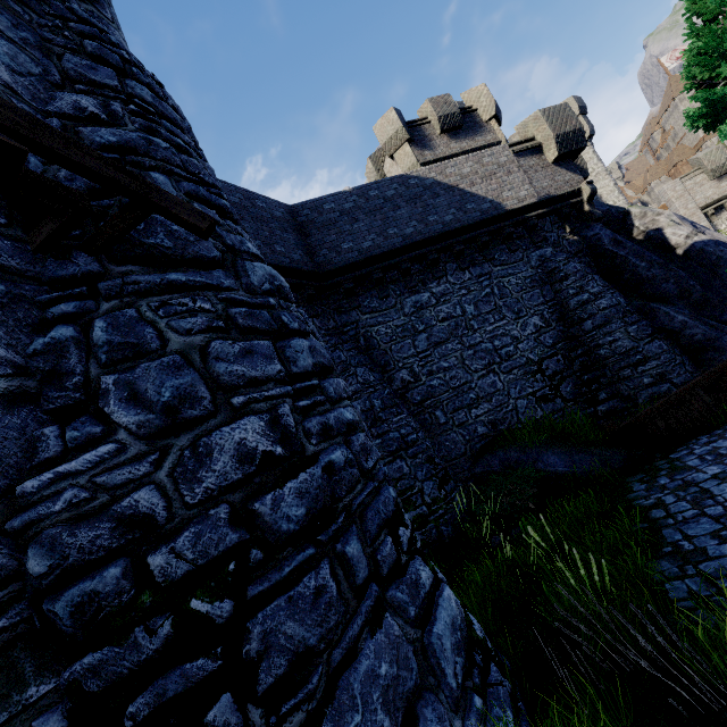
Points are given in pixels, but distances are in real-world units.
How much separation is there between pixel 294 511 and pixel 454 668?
7.15ft

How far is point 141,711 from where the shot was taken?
1.99m

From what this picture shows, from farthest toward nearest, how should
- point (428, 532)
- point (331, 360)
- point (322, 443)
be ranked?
1. point (428, 532)
2. point (331, 360)
3. point (322, 443)

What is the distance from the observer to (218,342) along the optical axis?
2.92m

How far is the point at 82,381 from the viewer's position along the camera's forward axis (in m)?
2.59

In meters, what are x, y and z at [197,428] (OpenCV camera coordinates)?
(-1.19, 0.47, 2.60)

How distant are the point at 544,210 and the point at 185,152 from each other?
12103 mm

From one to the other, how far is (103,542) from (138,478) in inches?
14.7

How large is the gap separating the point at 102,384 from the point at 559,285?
1316 cm

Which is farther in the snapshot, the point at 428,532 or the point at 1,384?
the point at 428,532

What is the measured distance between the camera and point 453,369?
37.2ft

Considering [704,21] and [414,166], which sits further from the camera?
[414,166]

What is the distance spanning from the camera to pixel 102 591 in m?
2.10

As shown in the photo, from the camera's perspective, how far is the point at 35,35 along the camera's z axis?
4.02m

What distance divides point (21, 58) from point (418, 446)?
9.08m

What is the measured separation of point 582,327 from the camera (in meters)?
11.7

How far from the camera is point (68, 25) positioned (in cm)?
446

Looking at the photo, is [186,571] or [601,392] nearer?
[186,571]

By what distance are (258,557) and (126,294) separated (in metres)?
2.34

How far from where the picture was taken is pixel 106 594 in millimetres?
2100

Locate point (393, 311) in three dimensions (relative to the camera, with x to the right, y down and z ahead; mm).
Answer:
(959, -1646, 11578)

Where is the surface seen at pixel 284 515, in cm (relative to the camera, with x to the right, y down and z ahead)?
(-56, 108, 260)

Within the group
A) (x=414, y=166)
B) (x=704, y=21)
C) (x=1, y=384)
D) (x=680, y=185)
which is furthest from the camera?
(x=680, y=185)
